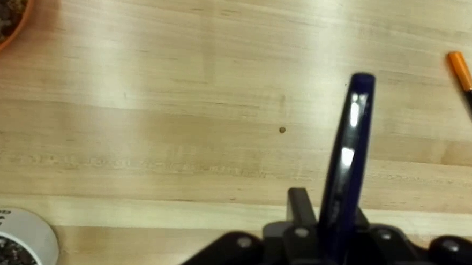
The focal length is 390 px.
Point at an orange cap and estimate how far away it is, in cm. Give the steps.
Location: (456, 59)
Edges: (453, 52), (470, 90)
Span in the image = sqrt((470 - 453)^2 + (90 - 52)^2) = 42 px
True span ≈ 4.0 cm
Depth = focal length * true span / span in the image = 390 * 4.0 / 42 = 37.1 cm
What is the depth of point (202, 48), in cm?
32.5
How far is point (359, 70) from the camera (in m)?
0.36
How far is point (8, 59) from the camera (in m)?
0.30
